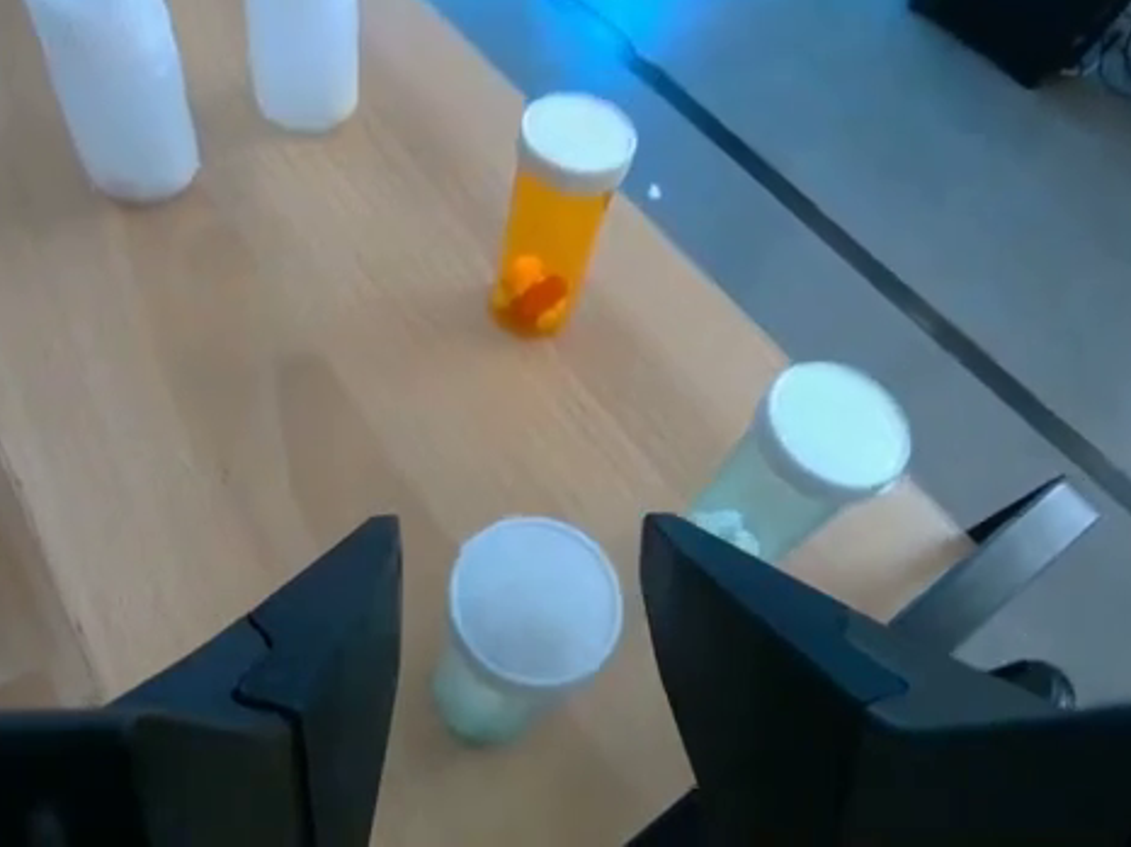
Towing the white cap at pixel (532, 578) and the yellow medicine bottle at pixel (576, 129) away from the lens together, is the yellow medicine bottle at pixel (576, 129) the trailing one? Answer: no
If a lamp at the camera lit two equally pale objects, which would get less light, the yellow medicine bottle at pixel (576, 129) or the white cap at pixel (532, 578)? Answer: the yellow medicine bottle
